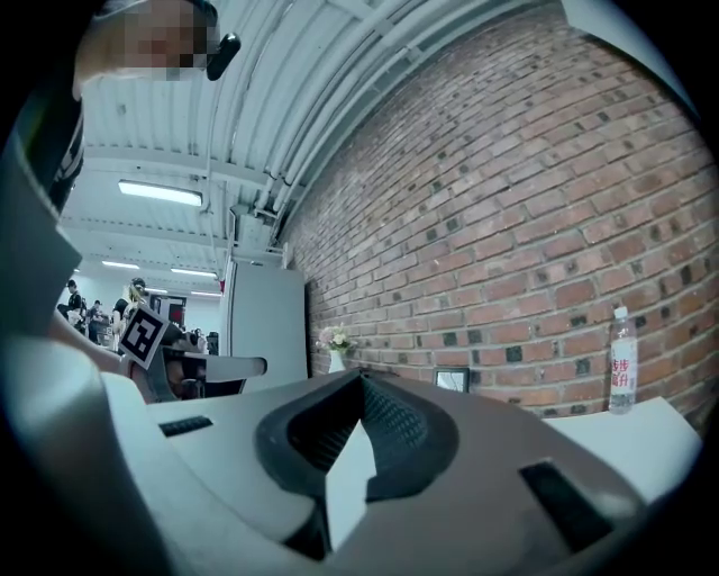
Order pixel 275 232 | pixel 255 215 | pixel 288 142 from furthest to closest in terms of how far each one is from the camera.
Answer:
pixel 275 232 → pixel 255 215 → pixel 288 142

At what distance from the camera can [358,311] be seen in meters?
0.83

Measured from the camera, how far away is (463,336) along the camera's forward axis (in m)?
0.45

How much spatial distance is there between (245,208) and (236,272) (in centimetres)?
177.1

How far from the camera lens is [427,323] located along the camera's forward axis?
1.784 feet

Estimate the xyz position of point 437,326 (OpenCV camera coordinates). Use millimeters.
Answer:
(252, 140, 513)

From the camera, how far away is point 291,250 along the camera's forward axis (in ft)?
6.24

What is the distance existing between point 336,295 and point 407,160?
31.98 inches

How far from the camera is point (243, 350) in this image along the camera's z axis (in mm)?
872

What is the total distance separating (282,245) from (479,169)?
2.46m

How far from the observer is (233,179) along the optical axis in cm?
153.4

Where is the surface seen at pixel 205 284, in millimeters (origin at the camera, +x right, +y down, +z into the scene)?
(-4427, 16, 3848)

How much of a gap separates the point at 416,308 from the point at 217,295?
19.107 feet

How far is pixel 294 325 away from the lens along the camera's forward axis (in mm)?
1133

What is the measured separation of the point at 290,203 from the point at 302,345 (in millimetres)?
2119

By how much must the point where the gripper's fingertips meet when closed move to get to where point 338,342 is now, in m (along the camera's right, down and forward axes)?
(-0.089, 0.213, 0.630)

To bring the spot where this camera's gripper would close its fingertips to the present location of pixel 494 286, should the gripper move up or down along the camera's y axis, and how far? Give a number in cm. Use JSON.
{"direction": "up", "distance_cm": 4.5}

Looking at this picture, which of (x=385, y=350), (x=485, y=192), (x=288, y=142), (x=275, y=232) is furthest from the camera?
(x=275, y=232)

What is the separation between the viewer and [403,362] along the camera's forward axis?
0.59m

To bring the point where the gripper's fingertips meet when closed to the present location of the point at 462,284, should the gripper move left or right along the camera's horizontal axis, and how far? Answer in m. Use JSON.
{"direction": "right", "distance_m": 0.315}

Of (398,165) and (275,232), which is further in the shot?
(275,232)

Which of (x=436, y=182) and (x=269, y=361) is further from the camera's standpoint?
(x=269, y=361)

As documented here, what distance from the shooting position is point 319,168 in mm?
1567

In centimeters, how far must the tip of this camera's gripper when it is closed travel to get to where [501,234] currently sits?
52.3

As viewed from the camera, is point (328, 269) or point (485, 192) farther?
point (328, 269)

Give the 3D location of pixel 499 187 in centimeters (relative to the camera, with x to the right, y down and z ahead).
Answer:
(41.5, -28.7, 38.0)

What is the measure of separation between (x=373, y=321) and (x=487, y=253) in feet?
1.69
